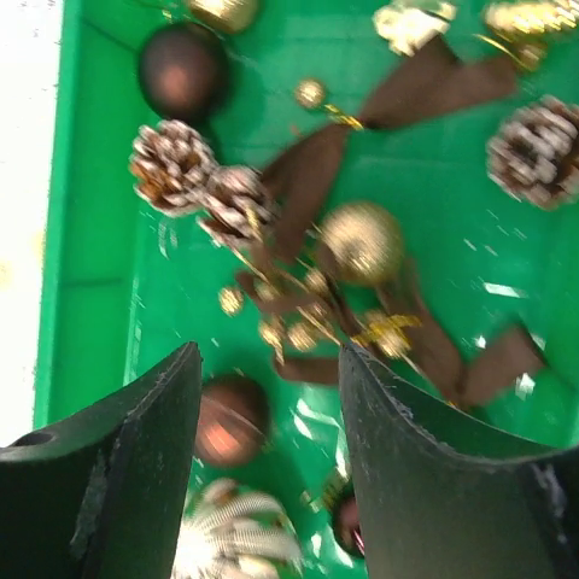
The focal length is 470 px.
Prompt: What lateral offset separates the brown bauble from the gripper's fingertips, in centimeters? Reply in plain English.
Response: The lateral shift required before the jaws line up with the brown bauble is 1.7 cm to the left.

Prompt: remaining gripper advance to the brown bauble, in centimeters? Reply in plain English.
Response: The gripper's remaining advance to be level with the brown bauble is 1.9 cm.

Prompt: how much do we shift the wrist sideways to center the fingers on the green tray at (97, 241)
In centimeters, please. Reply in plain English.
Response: The left/right displacement of the green tray relative to the tool tip is 8.9 cm to the left.

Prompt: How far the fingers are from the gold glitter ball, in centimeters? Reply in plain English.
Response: Measured at the fingertips, my distance to the gold glitter ball is 8.0 cm.

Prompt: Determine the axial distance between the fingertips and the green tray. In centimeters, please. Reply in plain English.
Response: Along where the gripper points, the separation between its tips and the green tray is 9.9 cm.

